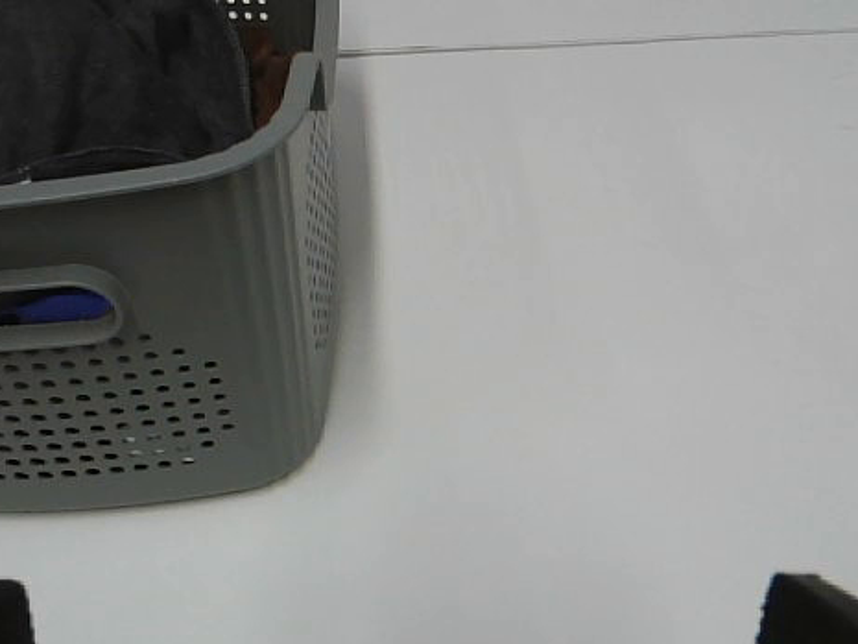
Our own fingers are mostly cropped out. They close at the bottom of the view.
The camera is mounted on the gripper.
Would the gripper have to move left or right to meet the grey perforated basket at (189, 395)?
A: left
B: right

A

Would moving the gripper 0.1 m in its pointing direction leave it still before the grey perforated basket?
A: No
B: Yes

B

